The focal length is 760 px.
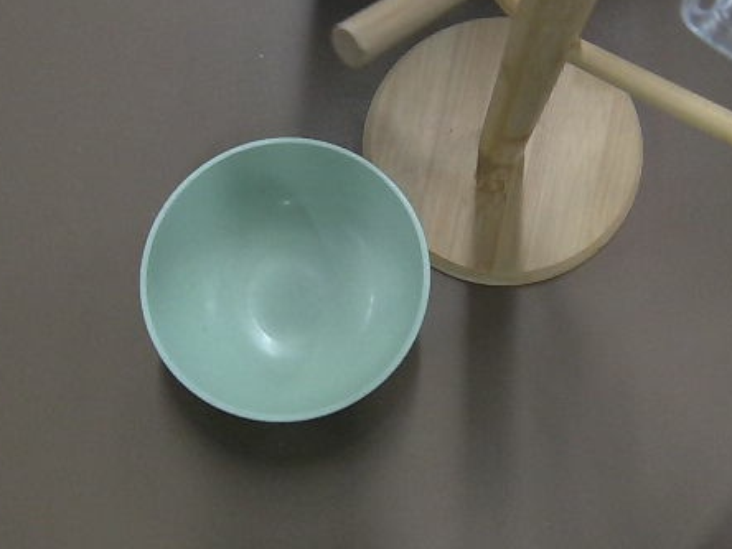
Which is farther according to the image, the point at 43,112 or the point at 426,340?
the point at 43,112

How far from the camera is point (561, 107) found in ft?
1.342

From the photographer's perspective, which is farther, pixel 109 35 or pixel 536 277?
pixel 109 35

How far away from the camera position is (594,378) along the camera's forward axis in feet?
1.289

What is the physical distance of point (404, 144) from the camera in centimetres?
41.0

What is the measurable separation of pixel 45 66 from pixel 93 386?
0.186 metres

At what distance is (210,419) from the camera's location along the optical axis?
1.303 feet

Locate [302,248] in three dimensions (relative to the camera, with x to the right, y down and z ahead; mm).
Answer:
(-33, -14, 400)

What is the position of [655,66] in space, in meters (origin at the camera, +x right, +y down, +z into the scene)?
(0.162, -0.116, 0.424)

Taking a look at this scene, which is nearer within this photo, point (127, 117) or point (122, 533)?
point (122, 533)

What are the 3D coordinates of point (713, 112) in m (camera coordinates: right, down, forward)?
(0.113, -0.053, 0.247)

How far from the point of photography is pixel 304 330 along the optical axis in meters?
0.395

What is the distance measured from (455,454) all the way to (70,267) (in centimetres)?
22.9

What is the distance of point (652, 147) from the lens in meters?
0.414

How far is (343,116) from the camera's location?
42.6 centimetres

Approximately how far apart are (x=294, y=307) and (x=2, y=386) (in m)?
0.161

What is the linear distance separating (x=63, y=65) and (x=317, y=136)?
0.153 m

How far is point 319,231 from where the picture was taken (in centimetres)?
39.7

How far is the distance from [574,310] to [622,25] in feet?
0.546

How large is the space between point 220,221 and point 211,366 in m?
0.073

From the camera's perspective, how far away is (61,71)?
43.7 cm
